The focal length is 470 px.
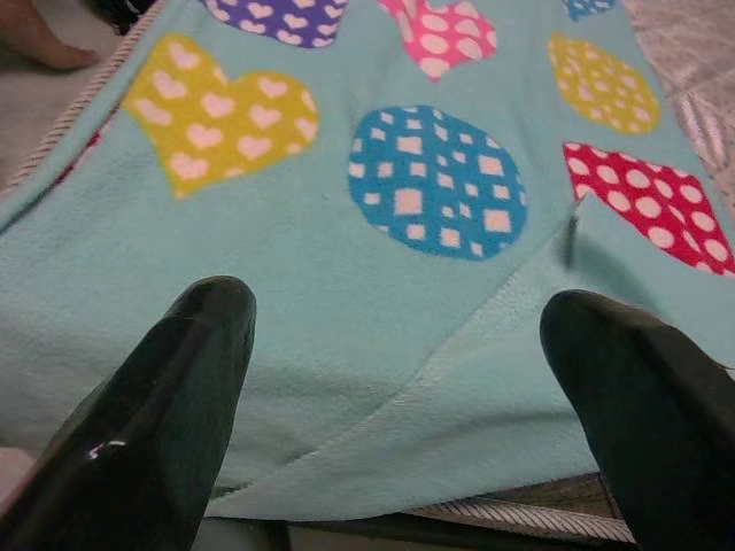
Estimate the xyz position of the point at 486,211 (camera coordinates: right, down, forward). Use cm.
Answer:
(7.7, -4.2, 31.4)

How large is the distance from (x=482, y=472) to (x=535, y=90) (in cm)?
33.1

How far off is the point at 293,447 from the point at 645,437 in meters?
0.186

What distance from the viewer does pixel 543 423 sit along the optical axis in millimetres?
237

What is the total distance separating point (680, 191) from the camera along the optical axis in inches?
15.56

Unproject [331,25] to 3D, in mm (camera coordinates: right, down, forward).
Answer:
(-34, -204, 382)

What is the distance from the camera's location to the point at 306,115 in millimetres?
319

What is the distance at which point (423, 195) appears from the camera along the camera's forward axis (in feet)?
1.000

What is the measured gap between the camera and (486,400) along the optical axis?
0.772 feet

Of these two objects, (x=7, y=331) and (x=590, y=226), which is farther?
(x=590, y=226)

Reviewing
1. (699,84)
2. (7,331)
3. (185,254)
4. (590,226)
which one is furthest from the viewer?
(699,84)

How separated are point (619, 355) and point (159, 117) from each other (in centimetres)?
28.5

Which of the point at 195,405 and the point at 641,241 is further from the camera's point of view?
the point at 641,241

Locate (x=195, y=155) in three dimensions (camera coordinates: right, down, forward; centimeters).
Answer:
(-10.4, -7.0, 27.5)

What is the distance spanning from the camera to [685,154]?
0.429 m

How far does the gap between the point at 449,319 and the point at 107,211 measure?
188mm

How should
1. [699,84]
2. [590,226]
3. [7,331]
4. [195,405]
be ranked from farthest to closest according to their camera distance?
[699,84], [590,226], [7,331], [195,405]

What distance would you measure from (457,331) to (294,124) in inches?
6.84

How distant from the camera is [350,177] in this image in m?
0.300

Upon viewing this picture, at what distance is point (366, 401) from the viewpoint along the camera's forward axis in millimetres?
226

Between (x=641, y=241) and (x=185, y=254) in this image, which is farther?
(x=641, y=241)

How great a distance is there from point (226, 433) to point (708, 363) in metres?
0.081

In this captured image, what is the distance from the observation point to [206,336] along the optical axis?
7.3cm
